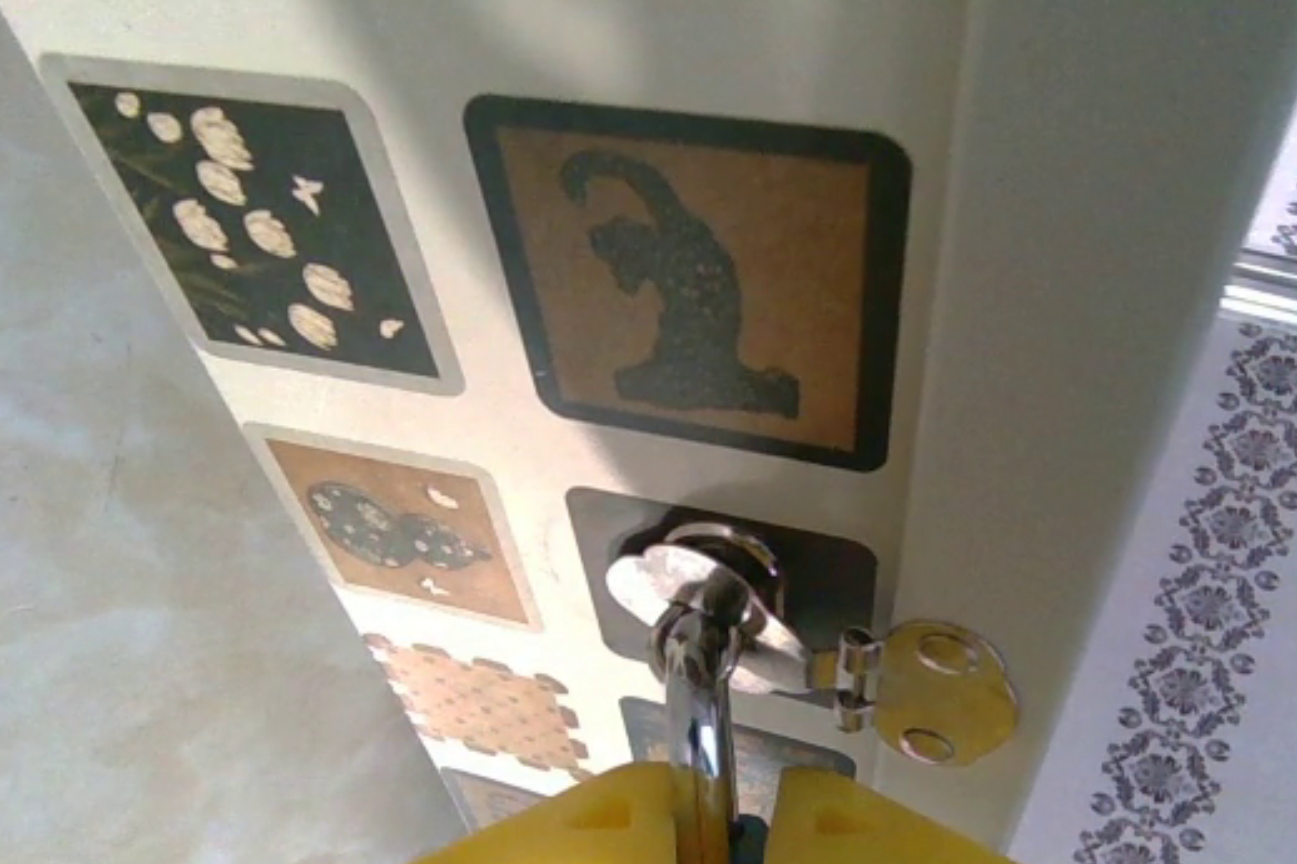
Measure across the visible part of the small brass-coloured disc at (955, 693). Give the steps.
Real size ≈ 1.3 cm
Edges: (872, 693), (1015, 693)
Apparent size = 1015 − 872 = 143 px
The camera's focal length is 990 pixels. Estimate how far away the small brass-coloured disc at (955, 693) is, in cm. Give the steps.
Distance = focal length × real size / apparent size = 990 × 1.3 / 143 = 9.0 cm
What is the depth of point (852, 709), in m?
0.092
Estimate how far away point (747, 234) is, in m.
0.060
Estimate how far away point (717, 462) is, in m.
0.076
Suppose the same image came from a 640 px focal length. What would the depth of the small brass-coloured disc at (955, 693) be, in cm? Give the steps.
Distance = focal length × real size / apparent size = 640 × 1.3 / 143 = 5.8 cm
